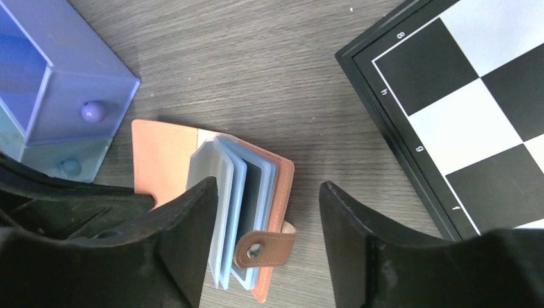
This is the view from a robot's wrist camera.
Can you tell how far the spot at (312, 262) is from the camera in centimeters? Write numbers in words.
Twenty-one centimetres.
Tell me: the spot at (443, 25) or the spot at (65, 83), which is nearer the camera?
The spot at (443, 25).
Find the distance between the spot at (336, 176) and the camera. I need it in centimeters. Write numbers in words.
Nineteen centimetres.
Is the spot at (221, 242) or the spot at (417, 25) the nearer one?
The spot at (417, 25).
